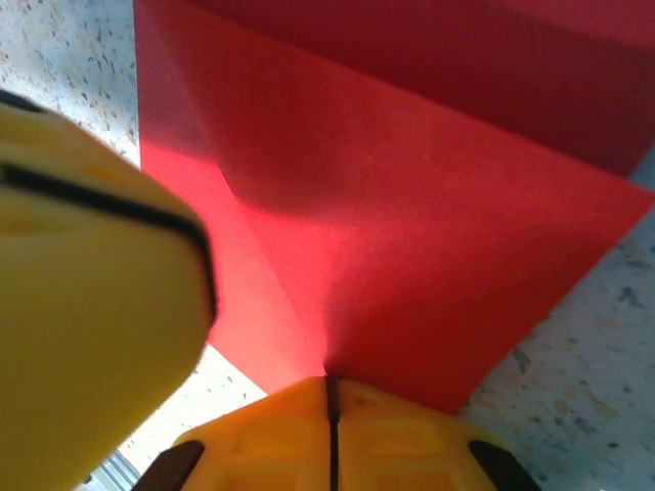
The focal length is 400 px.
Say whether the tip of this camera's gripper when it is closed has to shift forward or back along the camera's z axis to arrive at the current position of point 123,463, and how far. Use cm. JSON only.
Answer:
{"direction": "forward", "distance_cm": 16.2}

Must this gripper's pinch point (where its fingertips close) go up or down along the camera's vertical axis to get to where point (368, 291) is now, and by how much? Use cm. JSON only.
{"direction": "up", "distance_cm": 2.7}

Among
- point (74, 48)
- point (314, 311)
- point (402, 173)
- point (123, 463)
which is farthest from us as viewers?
point (123, 463)

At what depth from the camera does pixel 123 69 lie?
0.321 feet

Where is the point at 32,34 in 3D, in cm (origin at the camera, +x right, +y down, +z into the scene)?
(-8.9, -6.5, 11.9)

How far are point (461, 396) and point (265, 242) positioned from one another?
5.0 centimetres

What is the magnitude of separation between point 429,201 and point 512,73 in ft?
0.066

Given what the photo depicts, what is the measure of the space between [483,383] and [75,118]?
133 mm

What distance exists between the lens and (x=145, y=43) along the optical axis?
0.088 metres

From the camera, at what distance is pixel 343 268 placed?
0.076 meters

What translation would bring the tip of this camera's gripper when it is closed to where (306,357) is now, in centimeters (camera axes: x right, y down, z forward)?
(-0.7, -0.9, 0.2)

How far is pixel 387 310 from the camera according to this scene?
0.073 m

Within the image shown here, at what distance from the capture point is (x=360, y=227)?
71 millimetres

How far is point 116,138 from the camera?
0.366 ft

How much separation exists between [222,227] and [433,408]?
6.2 cm

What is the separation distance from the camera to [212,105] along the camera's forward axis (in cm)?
8.1

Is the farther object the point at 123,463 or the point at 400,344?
the point at 123,463

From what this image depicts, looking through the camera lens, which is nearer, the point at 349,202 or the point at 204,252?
the point at 204,252

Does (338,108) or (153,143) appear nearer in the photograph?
(338,108)

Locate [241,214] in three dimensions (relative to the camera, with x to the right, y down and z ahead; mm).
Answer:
(-20, -8, 91)

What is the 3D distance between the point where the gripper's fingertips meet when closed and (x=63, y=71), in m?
0.119

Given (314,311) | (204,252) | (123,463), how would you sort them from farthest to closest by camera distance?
(123,463) > (314,311) > (204,252)

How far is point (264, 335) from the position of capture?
4.06 inches

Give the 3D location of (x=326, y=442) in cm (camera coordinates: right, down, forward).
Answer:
(0.0, 3.0, 6.2)

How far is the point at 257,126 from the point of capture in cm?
7.6

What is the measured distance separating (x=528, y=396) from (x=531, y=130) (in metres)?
0.042

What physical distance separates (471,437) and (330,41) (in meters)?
0.066
